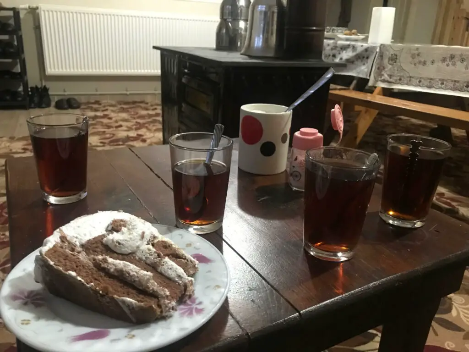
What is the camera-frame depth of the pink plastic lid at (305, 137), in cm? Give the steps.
Edges: (292, 139), (323, 139)
Physical size across the line of sight: about 5.7 cm
Apparent size = 323 - 292 = 31 px
Focal length: about 390 px
Depth = focal length * physical size / apparent size = 390 * 5.7 / 31 = 71.7 cm
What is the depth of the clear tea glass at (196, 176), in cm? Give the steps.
Edges: (200, 131), (200, 234)
Physical size across the line of sight: about 14.7 cm
Apparent size = 234 - 131 = 103 px
Depth = focal length * physical size / apparent size = 390 * 14.7 / 103 = 55.7 cm
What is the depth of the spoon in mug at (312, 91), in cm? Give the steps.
Edges: (288, 112), (333, 69)
Physical size across the line of sight: about 11.7 cm
Apparent size = sqrt((333 - 288)^2 + (112 - 69)^2) = 62 px
Depth = focal length * physical size / apparent size = 390 * 11.7 / 62 = 73.6 cm
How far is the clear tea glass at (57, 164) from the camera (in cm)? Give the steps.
Edges: (57, 113), (57, 204)
Physical size across the line of sight: about 14.4 cm
Apparent size = 204 - 113 = 91 px
Depth = focal length * physical size / apparent size = 390 * 14.4 / 91 = 61.7 cm
